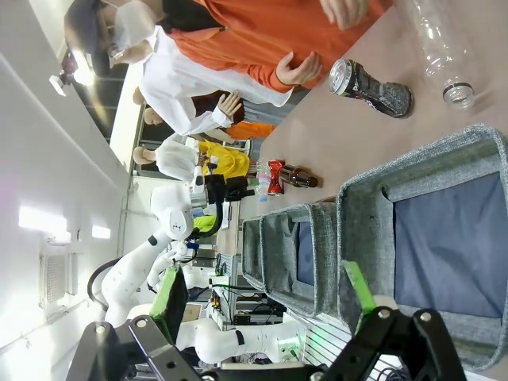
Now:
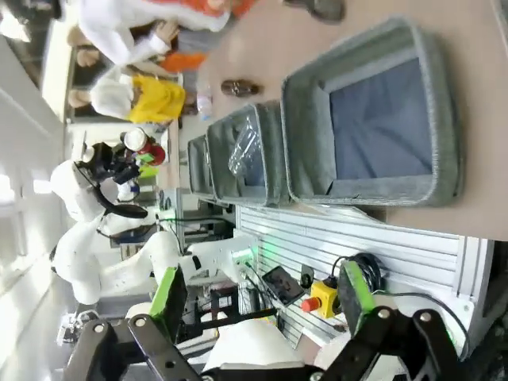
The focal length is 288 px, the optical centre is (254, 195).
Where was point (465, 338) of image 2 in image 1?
out of view
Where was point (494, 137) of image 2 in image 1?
out of view
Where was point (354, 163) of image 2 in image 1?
[413, 288]
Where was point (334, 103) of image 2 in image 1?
[398, 215]
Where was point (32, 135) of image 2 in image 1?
[96, 182]
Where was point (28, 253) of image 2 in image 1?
[76, 293]
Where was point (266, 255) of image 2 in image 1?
[313, 346]
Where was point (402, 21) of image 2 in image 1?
[485, 133]
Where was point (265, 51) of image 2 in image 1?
[326, 139]
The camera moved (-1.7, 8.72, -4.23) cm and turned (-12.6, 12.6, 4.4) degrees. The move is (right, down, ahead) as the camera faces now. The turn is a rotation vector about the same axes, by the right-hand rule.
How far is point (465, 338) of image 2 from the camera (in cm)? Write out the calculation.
Match in image 1: out of view, so can't triangulate
Depth by eye ≈ 36.3 cm
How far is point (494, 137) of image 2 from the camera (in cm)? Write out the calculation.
Match in image 1: out of view, so can't triangulate
Depth by eye ≈ 24.5 cm
